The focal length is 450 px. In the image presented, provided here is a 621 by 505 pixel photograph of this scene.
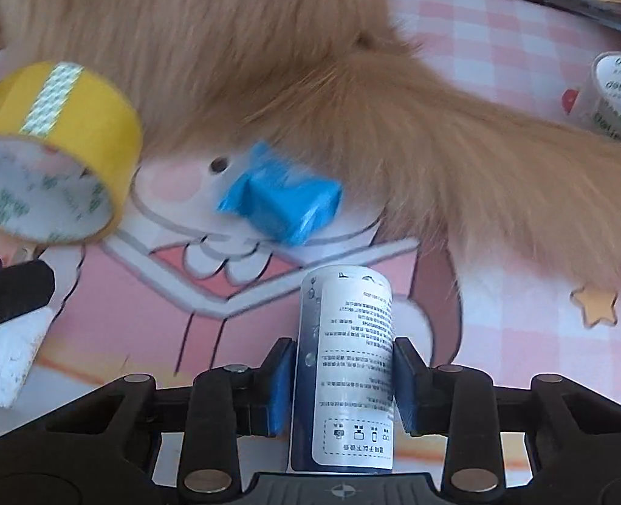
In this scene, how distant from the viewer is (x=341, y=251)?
19.1cm

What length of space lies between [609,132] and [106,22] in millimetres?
244

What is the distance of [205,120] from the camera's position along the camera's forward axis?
8.67 inches

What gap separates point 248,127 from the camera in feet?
0.735

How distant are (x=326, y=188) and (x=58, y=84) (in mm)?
120

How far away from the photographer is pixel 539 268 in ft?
0.590

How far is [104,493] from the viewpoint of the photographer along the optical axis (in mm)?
53

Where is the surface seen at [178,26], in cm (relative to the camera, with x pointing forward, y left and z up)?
(17.4, 5.9, 9.8)

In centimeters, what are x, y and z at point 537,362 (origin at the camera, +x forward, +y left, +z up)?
(15.9, -8.9, -4.4)

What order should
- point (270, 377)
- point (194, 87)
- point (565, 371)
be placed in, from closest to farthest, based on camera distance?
point (270, 377)
point (565, 371)
point (194, 87)

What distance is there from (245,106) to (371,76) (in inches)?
2.53

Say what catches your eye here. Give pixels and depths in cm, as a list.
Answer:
- worktop (510, 38): 27.6 cm
- tube (344, 372): 11.6 cm

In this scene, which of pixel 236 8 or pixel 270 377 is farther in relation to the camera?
pixel 236 8

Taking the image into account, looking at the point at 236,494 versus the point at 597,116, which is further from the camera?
the point at 597,116

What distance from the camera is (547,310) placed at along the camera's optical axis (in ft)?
0.558

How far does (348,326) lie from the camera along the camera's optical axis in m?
0.121

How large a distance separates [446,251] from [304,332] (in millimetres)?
89

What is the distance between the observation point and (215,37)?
18.4 centimetres
